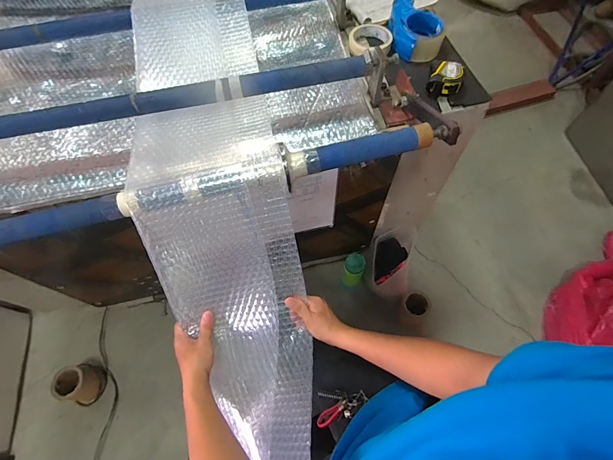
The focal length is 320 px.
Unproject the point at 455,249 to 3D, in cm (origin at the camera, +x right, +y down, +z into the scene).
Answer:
(59.5, 7.9, 129.2)

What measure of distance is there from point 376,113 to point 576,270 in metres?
1.04

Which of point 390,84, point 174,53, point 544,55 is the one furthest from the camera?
point 544,55

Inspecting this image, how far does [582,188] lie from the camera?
1434 mm

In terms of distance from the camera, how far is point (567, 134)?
5.000ft

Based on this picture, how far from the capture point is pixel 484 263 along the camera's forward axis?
1.27m

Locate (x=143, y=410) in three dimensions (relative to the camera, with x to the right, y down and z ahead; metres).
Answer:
(-0.575, 0.639, 1.143)

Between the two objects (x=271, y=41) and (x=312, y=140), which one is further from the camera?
(x=271, y=41)

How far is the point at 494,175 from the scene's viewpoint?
4.647 ft

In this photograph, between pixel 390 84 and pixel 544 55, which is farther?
pixel 544 55

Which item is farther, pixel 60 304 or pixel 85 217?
pixel 60 304

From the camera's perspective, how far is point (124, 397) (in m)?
1.13

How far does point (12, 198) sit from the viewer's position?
578mm

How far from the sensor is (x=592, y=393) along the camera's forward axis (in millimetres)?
203

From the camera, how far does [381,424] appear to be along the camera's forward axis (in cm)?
44.1

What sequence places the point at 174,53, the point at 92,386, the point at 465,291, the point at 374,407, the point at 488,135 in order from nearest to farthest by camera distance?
the point at 374,407, the point at 174,53, the point at 92,386, the point at 465,291, the point at 488,135

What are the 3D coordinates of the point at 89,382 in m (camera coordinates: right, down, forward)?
(-0.721, 0.507, 1.075)

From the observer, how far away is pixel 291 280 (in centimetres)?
55.3

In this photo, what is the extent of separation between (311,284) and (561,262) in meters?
1.00

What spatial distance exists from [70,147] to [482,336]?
4.453 feet

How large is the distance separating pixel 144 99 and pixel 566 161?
180.5 centimetres

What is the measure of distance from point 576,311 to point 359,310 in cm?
73.5

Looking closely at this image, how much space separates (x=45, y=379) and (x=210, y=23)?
1.35 metres
